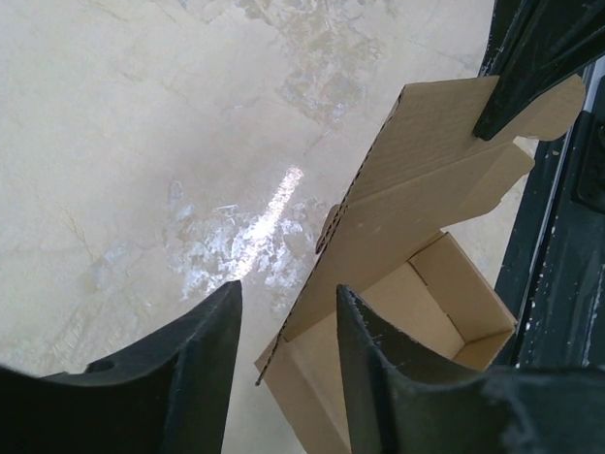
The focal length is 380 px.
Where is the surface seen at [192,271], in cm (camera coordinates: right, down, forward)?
(-10.1, 4.1, 34.8)

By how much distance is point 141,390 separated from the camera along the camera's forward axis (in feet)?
0.183

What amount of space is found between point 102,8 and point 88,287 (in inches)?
12.24

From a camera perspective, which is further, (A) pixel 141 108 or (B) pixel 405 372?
(A) pixel 141 108

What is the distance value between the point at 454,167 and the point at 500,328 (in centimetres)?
16.7

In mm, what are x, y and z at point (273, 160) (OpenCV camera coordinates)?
(-29, -68, 391)

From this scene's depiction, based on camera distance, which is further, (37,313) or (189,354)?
(37,313)

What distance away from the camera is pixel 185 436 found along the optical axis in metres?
0.077

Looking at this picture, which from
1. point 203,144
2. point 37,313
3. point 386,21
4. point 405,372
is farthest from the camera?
point 386,21

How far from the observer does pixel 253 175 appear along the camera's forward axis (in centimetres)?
38.4

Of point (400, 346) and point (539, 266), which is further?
point (539, 266)

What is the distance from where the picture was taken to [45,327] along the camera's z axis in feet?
1.048

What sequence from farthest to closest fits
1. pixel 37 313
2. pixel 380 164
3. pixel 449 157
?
1. pixel 37 313
2. pixel 449 157
3. pixel 380 164

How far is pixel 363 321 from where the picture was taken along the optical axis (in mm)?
101

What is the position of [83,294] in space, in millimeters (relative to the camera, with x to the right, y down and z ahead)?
(-191, 59, 331)

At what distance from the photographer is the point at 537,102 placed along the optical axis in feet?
0.696

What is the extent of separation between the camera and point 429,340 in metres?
0.305

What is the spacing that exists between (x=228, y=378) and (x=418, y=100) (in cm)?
10.7

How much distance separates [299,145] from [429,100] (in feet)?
0.929

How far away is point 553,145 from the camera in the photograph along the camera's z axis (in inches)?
17.42

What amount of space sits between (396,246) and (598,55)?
0.136 m

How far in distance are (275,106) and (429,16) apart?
9.61 inches

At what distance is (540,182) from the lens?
424mm
